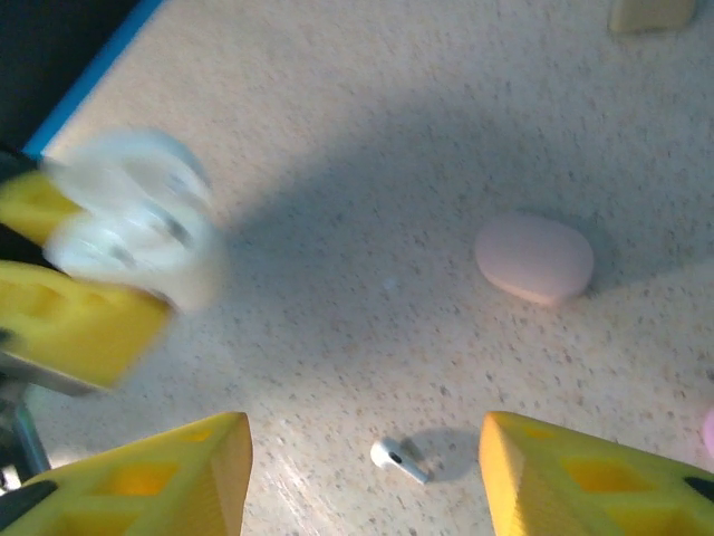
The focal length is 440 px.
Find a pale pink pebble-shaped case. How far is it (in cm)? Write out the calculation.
Location: (533, 257)
Endpoints: (476, 240), (590, 275)
Apparent span = sqrt((590 - 476)^2 + (275 - 240)^2) = 119 px
Physical span: about 5.8 cm
Depth = focal length * physical span / apparent span = 440 * 5.8 / 119 = 21.4 cm
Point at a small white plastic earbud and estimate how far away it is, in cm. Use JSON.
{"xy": [385, 452], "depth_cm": 23.1}
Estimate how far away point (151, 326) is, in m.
0.128
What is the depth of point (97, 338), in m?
0.121
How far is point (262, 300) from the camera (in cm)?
31.1
